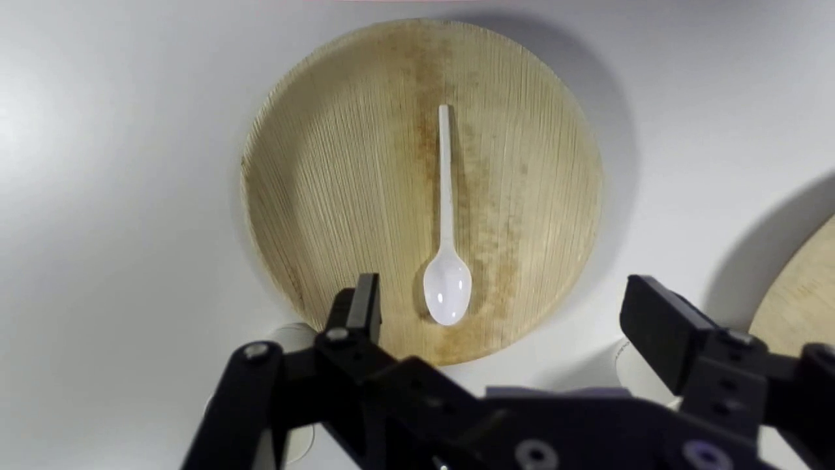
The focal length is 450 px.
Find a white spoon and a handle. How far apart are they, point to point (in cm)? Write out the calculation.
White spoon: at (447, 279), depth ≈ 34.9 cm
Handle: at (447, 234), depth ≈ 33.8 cm
Offset in the image plane ≈ 3.6 cm
Depth offset = 34.9 - 33.8 = 1.1 cm
Distance = sqrt(offset in the image plane^2 + depth offset^2) = sqrt(3.6^2 + 1.1^2) = 3.8 cm
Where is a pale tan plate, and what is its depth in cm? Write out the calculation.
Position in the image: (340, 157)
Edge pixels: (253, 127), (591, 245)
Apparent size = sqrt((591 - 253)^2 + (245 - 127)^2) = 358 px
Real size ≈ 24.5 cm
Distance from the camera = focal length * real size / apparent size = 450 * 24.5 / 358 = 30.8 cm
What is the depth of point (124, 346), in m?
0.400
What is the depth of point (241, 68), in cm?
30.7
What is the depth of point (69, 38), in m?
0.305
